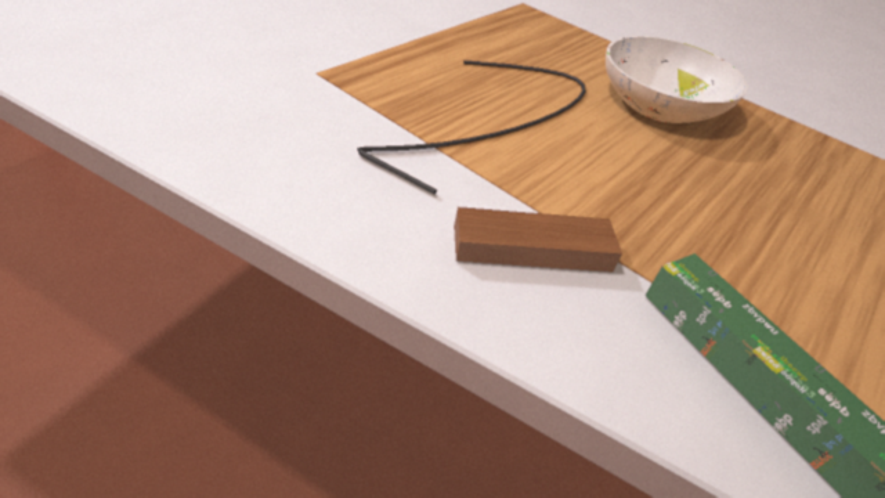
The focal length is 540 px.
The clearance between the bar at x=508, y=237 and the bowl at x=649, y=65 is 13.8 centimetres.
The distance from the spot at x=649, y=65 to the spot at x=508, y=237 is 27.8 centimetres.
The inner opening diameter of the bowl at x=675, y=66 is 10.5 centimetres.
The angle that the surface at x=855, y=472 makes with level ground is 90 degrees.
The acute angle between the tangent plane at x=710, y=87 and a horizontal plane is 47 degrees.
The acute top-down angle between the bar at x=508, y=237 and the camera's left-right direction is 1 degree.
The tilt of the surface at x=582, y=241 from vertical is 90 degrees.
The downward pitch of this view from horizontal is 44 degrees.
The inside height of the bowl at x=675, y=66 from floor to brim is 3.2 centimetres.
